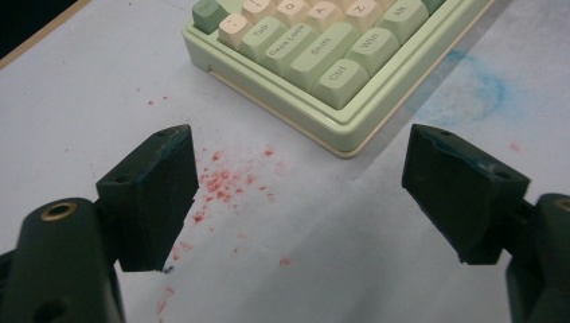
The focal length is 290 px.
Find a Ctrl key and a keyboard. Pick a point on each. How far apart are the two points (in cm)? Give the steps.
Ctrl key: pixel (343, 80), depth ≈ 13.0 cm
Keyboard: pixel (330, 61), depth ≈ 14.0 cm
Offset across the image ≈ 1.3 cm
Depth offset = 14.0 - 13.0 = 1.0 cm
Total distance = sqrt(offset across the image^2 + depth offset^2) = sqrt(1.3^2 + 1.0^2) = 1.6 cm
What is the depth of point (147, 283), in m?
0.141
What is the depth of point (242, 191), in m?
0.151
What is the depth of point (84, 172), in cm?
19.5
